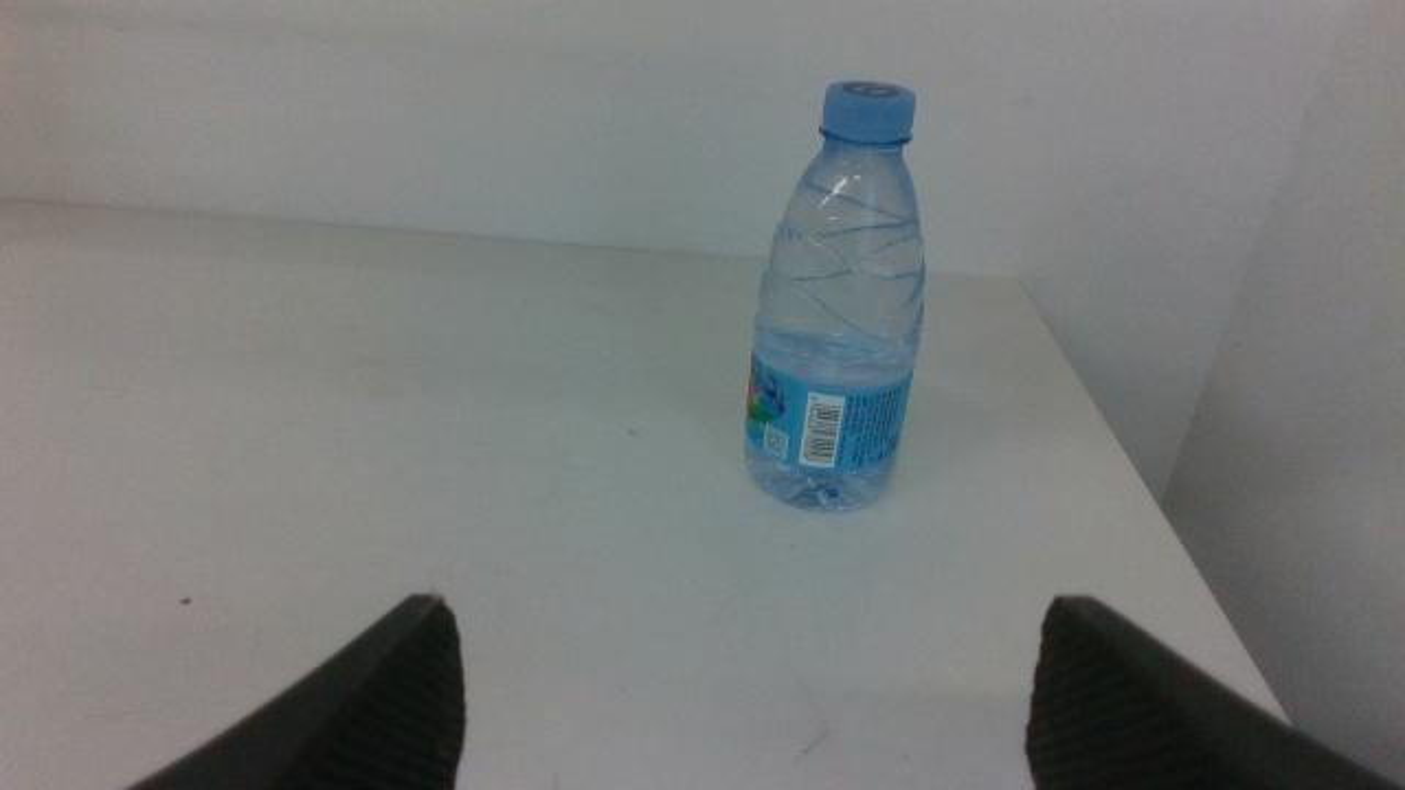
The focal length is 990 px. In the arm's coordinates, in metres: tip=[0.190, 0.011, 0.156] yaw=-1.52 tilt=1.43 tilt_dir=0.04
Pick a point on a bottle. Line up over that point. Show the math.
Bottle: pixel (846, 273)
Spot straight below the gripper: below the image
Offset right in the image ≈ 0.049 m
Offset up in the image ≈ 0.255 m
Image right, in the arm's axes = (cos(yaw), sin(yaw)) = (cos(-1.52), sin(-1.52)) = (0.051, -0.999)
Image up, in the arm's axes = (-sin(yaw), cos(yaw)) = (0.999, 0.051)
Move = offset right × image right + offset up × image up = 0.049 × (0.051, -0.999) + 0.255 × (0.999, 0.051) = (0.257, -0.036) m
Goal = tip + move = (0.190, 0.011) + (0.257, -0.036) = (0.447, -0.025) m
Distance to move = √(0.257² + (-0.036)²) = 0.260 m
Lined up to begin with (within 0.02 m)? 0.260 ≥ 0.02, so no
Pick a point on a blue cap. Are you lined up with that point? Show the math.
Blue cap: pixel (870, 108)
Spot straight below the gripper: below the image
Offset right in the image ≈ 0.051 m
Offset up in the image ≈ 0.265 m
Image right, in the arm's axes = (cos(yaw), sin(yaw)) = (cos(-1.52), sin(-1.52)) = (0.051, -0.999)
Image up, in the arm's axes = (-sin(yaw), cos(yaw)) = (0.999, 0.051)
Move = offset right × image right + offset up × image up = 0.051 × (0.051, -0.999) + 0.265 × (0.999, 0.051) = (0.267, -0.037) m
Goal = tip + move = (0.190, 0.011) + (0.267, -0.037) = (0.457, -0.026) m
Distance to move = √(0.267² + (-0.037)²) = 0.270 m
Lined up (within 0.02 m)? 0.270 ≥ 0.02, so no
